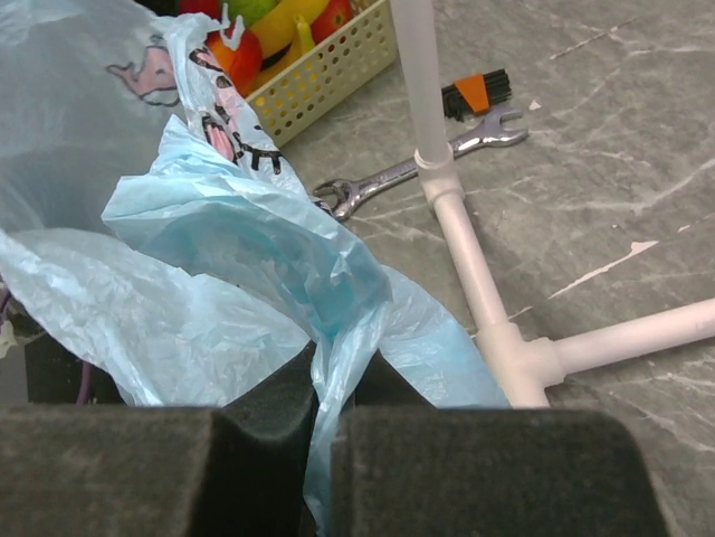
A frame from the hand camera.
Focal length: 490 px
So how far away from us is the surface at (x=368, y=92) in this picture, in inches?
21.3 in
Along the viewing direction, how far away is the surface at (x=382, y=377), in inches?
3.7 in
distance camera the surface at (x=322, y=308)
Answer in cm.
9.1 cm
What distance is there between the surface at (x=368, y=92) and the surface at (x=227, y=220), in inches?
19.3 in
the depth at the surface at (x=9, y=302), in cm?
52.1 cm
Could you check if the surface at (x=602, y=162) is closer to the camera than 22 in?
yes
